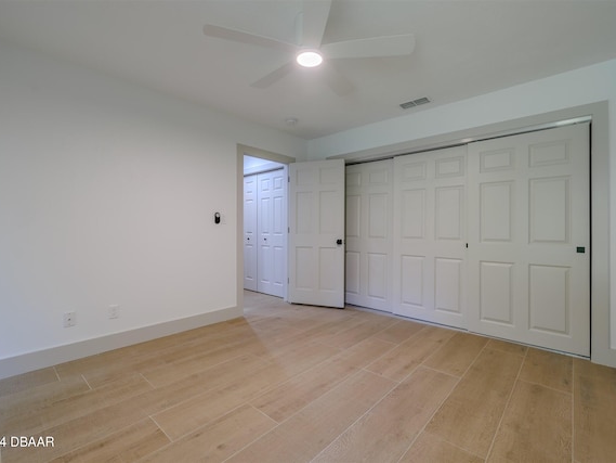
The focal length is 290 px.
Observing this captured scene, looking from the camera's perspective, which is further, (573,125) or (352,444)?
(573,125)

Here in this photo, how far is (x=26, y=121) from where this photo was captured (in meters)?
2.38

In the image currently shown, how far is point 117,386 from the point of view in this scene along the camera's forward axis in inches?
84.3

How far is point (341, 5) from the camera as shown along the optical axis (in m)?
1.83

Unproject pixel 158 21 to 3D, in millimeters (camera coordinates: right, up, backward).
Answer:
(-1028, 1448, -2032)

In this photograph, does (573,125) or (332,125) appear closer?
(573,125)

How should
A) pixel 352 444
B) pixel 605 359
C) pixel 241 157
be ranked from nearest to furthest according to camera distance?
pixel 352 444 → pixel 605 359 → pixel 241 157

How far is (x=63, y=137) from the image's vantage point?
2539 millimetres

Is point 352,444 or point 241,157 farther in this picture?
point 241,157

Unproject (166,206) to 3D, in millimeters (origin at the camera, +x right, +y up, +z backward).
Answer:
(-1515, 267, -3154)

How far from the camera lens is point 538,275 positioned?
2.77 metres

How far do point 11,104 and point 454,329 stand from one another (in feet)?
15.1

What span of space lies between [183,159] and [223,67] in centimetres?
115

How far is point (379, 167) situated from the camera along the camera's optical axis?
4045mm

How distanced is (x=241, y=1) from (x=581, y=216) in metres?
3.20

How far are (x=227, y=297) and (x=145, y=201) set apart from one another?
1.47 meters

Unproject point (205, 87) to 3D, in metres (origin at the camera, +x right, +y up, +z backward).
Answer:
(-1.03, 1.45, -2.96)

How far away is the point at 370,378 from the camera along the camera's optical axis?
7.30 feet

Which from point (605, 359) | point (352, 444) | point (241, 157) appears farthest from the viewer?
point (241, 157)

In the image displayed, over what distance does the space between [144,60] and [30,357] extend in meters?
2.59

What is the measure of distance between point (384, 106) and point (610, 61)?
6.28 ft

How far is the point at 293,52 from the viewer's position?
1.94m

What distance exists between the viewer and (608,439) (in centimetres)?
158
